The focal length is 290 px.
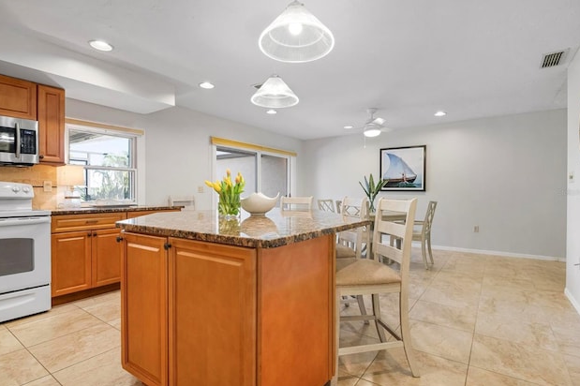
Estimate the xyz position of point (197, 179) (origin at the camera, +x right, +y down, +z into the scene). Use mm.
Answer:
(-1472, -216, 4640)

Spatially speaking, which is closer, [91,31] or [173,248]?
[173,248]

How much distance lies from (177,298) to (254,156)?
15.7 ft

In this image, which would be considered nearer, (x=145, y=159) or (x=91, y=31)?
(x=91, y=31)

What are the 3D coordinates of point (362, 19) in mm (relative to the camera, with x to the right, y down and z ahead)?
(532, -1279, 2139)

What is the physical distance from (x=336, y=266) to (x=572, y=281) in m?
2.60

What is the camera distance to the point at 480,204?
5.07 meters

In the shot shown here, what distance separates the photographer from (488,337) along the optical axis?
210 cm

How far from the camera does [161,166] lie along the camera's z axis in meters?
4.18

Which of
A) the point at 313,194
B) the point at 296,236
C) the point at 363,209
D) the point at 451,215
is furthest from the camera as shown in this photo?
the point at 313,194

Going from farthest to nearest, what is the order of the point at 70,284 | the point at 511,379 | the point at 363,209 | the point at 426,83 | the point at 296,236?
the point at 426,83
the point at 70,284
the point at 363,209
the point at 511,379
the point at 296,236

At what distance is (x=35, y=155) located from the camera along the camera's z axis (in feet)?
8.81

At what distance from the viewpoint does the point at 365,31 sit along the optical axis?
2295mm

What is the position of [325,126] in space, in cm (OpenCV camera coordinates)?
(69, -129, 560)

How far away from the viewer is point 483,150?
5.02m

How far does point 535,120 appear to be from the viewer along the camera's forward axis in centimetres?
463

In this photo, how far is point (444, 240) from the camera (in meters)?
5.36

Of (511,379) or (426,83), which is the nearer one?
(511,379)

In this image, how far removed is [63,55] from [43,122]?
0.66 m

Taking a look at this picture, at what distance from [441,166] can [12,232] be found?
234 inches

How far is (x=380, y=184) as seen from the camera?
4102 mm

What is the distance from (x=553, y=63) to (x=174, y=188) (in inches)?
186

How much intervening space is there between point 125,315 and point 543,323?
3038 mm
